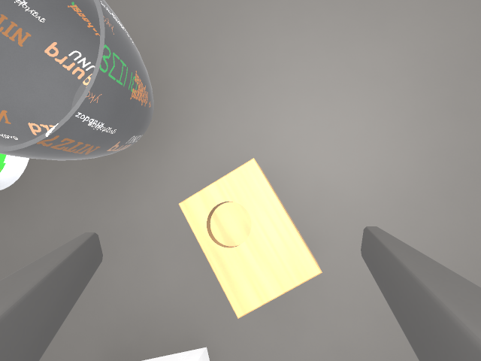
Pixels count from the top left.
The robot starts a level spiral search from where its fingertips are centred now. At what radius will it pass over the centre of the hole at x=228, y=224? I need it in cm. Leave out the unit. 1
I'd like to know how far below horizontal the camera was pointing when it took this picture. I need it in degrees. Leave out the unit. 78
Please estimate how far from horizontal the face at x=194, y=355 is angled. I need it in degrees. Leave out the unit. 90
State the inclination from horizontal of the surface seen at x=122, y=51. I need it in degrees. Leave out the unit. 87
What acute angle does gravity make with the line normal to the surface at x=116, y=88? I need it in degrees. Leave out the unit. 86
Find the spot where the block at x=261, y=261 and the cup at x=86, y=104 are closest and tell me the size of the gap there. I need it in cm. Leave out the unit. 5
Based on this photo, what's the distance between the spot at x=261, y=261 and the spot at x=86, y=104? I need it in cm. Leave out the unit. 10
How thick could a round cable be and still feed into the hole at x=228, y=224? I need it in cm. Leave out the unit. 2
